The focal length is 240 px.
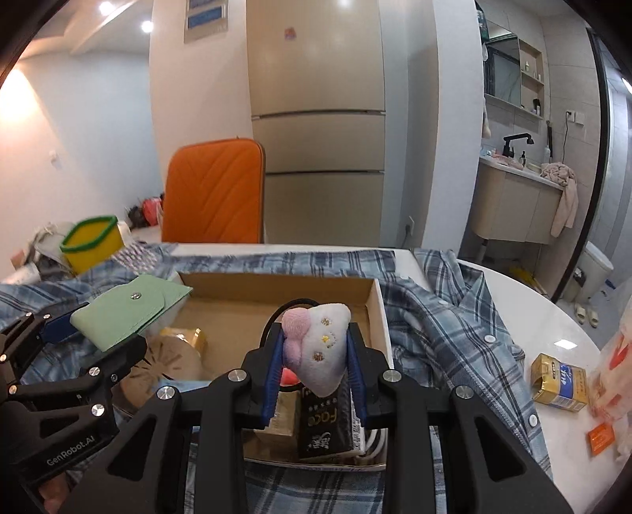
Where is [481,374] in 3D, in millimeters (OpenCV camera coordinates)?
(138, 90, 153)

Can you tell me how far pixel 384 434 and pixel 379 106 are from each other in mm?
966

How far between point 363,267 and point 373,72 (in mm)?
805

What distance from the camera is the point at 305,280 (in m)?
0.260

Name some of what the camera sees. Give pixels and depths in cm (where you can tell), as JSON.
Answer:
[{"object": "green pouch", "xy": [126, 312], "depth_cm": 13.5}, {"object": "white table", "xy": [553, 324]}, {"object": "gold carton", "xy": [559, 382]}, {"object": "cardboard box", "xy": [277, 289], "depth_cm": 26.9}, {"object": "blue plaid shirt", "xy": [454, 316], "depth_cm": 21.1}, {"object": "orange chair", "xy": [213, 190], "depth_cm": 44.7}]

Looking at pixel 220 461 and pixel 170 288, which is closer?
pixel 220 461

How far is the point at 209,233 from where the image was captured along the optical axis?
0.494 metres

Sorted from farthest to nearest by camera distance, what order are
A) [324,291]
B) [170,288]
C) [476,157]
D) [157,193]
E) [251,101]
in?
[157,193]
[476,157]
[251,101]
[324,291]
[170,288]

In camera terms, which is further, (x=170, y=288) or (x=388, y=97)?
(x=388, y=97)

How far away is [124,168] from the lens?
2.047 meters

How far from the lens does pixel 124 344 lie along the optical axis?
0.348 ft

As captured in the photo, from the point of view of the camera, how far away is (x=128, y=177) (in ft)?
7.073

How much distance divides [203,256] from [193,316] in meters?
0.143

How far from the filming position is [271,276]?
0.861ft

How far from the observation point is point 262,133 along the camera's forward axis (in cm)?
83.8

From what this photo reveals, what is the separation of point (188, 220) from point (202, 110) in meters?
1.176

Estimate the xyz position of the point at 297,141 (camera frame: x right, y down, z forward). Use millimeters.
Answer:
(-73, -485, 854)

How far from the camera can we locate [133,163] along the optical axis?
2167 millimetres
